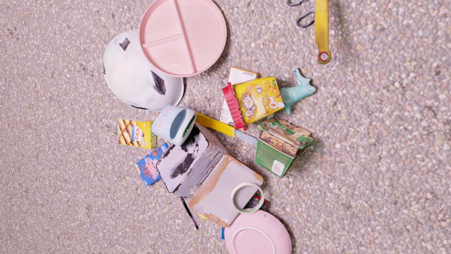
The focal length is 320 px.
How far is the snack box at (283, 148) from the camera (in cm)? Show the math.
Endpoints: (257, 125), (303, 152)
Real size ≈ 12.8 cm
Apparent size = √((303 − 257)² + (152 − 125)²) = 53 px
Distance = focal length × real size / apparent size = 320 × 12.8 / 53 = 77.3 cm
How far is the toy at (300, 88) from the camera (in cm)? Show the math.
Endpoints: (283, 102), (310, 79)
Real size ≈ 8.6 cm
Apparent size = √((310 − 283)² + (102 − 79)²) = 35 px
Distance = focal length × real size / apparent size = 320 × 8.6 / 35 = 78.6 cm
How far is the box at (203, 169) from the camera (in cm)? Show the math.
Endpoints: (171, 144), (243, 208)
Real size ≈ 25.5 cm
Apparent size = √((243 − 171)² + (208 − 144)²) = 96 px
Distance = focal length × real size / apparent size = 320 × 25.5 / 96 = 85.0 cm
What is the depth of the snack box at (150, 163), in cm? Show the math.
Endpoints: (135, 167), (168, 145)
Real size ≈ 12.6 cm
Apparent size = √((168 − 135)² + (167 − 145)²) = 40 px
Distance = focal length × real size / apparent size = 320 × 12.6 / 40 = 100.8 cm
